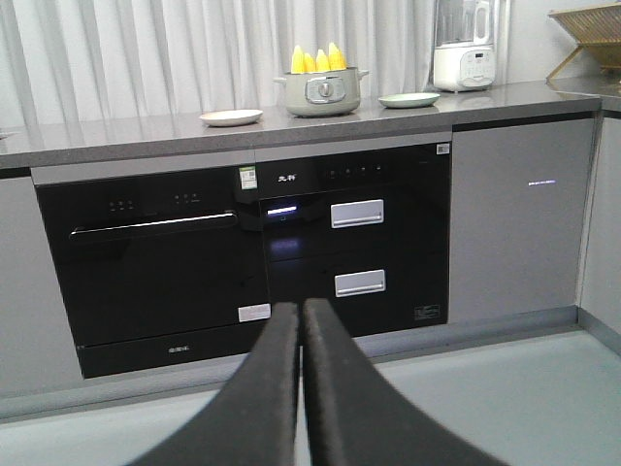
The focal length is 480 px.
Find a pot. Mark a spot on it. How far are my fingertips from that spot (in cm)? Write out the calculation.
Where the fingertips would meet: pixel (299, 334), depth ≈ 12.0 cm
Pot: pixel (320, 92), depth ≈ 141.0 cm
Forward = object depth - fingertip depth = 141.0 - 12.0 = 129.0 cm
Right of the fingertips ≈ 6.5 cm
Down from the fingertips ≈ -38.7 cm
Straight-line distance = √(forward² + right² + down²) = √(129.0² + 6.5² + (-38.7)²) = 134.8 cm
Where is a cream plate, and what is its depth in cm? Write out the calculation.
Pixel: (227, 116)
Edge pixels: (200, 117), (258, 117)
Size in the image = 258 - 200 = 58 px
True size ≈ 18.6 cm
Depth = focal length · true size / size in the image = 480 · 18.6 / 58 = 153.9 cm
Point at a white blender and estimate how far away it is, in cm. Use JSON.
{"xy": [464, 57], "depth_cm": 175.8}
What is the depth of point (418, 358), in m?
1.62
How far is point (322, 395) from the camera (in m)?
0.08
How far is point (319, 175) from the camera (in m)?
1.39
